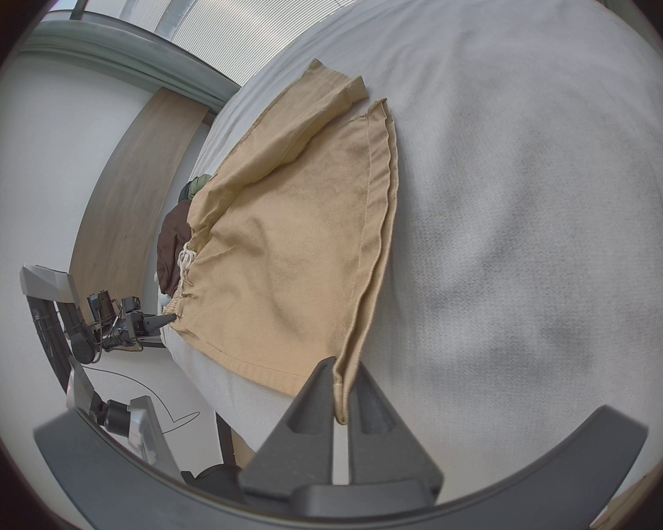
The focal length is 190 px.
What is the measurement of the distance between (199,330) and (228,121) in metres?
0.810

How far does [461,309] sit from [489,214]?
0.190 feet

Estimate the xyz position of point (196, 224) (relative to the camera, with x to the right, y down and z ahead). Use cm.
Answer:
(-24.6, -7.1, 30.2)

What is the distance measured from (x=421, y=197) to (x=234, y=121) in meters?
0.701

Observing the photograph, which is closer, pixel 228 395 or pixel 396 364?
pixel 396 364

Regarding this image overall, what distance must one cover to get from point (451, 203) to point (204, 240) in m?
0.385

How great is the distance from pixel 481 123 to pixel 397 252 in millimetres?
116

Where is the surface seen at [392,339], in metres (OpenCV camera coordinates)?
(0.039, 0.048, 0.115)

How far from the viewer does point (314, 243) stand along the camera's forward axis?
15.4 centimetres

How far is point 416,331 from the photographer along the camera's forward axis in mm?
107

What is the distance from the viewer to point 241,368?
18.7 centimetres

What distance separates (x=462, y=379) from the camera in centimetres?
8.4

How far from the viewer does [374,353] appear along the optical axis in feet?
0.394

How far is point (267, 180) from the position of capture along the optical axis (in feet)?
0.750

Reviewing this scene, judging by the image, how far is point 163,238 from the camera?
47.2cm

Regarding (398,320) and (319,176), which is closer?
(398,320)

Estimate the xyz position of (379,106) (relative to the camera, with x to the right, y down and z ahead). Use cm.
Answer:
(4.5, -15.2, 14.7)

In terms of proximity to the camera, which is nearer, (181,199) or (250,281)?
(250,281)

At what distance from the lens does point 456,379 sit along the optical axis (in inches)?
3.40

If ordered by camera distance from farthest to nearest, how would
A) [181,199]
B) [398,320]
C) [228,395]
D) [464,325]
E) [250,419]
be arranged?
[181,199] → [228,395] → [250,419] → [398,320] → [464,325]

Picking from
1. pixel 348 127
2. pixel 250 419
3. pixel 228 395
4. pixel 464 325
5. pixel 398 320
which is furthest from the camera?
pixel 228 395

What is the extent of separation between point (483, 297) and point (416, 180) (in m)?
0.089

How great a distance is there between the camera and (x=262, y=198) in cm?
22.1
